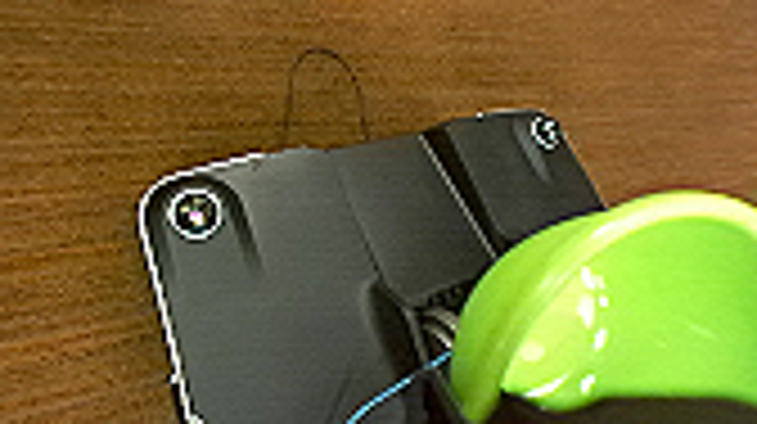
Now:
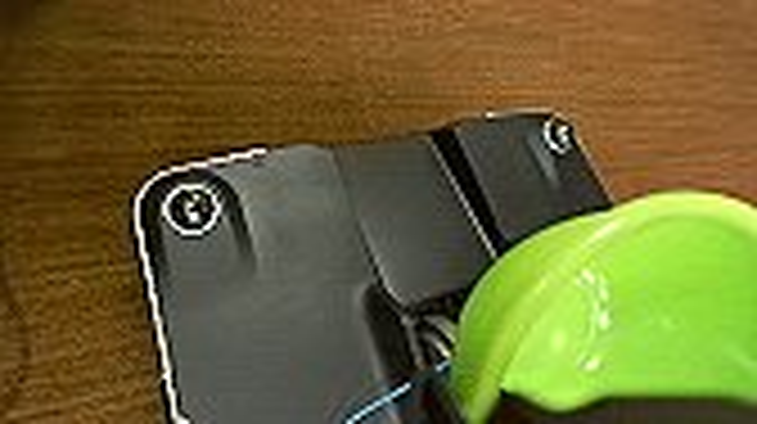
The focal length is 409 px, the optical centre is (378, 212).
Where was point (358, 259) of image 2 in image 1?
[359, 257]
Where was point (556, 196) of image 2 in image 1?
[548, 194]
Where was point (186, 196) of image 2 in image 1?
[191, 200]
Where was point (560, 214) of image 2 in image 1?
[552, 209]
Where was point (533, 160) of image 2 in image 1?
[525, 159]
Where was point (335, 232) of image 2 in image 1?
[336, 232]
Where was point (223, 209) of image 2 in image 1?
[227, 213]
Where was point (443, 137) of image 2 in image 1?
[436, 138]
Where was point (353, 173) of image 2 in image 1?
[351, 175]
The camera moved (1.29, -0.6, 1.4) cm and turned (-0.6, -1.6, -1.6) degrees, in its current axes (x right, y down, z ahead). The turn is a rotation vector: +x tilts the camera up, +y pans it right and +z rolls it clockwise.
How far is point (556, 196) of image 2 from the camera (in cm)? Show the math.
In image 1: (548, 194)
Lens distortion: small
With the camera's turn undone = (548, 194) rotated by (0.6, 1.6, 1.6) degrees = (562, 194)
Shift in x = 562 − 556 = 6 px, too small to triangulate
Depth by eye ≈ 60.9 cm
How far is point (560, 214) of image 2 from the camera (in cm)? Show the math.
In image 1: (552, 209)
Lens distortion: small
With the camera's turn undone = (552, 209) rotated by (0.6, 1.6, 1.6) degrees = (566, 210)
Shift in x = 566 − 560 = 6 px, too small to triangulate
Depth by eye ≈ 59.9 cm
